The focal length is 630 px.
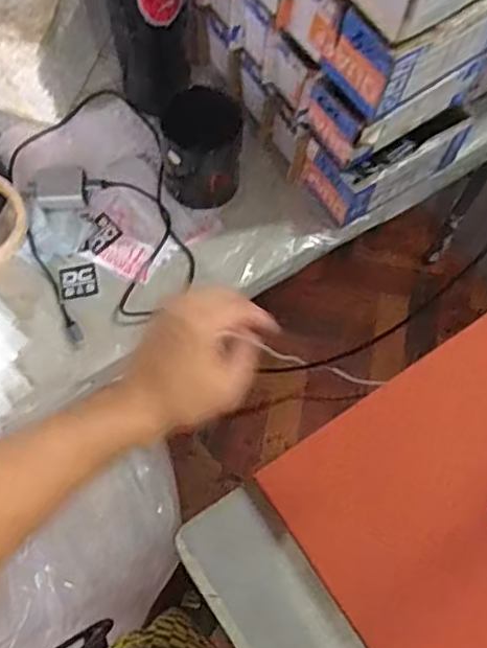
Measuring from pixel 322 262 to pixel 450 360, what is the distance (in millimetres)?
1074

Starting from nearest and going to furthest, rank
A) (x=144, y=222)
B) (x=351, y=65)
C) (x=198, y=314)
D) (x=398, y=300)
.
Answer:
(x=198, y=314), (x=351, y=65), (x=144, y=222), (x=398, y=300)

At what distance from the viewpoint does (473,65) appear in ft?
1.895

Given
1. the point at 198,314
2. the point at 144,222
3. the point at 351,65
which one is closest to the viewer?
the point at 198,314

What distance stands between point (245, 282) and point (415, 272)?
908 millimetres

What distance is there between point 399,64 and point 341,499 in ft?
1.077

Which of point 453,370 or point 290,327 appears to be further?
point 290,327

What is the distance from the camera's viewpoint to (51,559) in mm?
638

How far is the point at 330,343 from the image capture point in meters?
1.561

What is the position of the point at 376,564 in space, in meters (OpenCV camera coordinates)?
(0.099, 0.180, 0.462)

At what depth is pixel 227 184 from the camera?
2.246 ft

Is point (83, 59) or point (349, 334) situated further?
point (349, 334)

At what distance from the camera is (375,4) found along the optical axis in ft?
1.471

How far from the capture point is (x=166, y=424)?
1.429 feet

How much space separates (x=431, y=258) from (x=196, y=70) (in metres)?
0.852

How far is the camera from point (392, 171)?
63.0 centimetres

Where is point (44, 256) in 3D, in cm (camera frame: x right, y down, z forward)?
(-21.2, -7.1, 68.2)

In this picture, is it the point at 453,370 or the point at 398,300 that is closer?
the point at 453,370

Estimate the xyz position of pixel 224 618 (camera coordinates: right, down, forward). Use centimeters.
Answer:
(-1.4, 21.4, 44.9)

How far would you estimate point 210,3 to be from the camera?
2.238ft

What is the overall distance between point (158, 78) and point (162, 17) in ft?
0.414

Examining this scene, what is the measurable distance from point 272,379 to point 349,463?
93.8cm

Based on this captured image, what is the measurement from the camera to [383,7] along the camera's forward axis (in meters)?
0.444
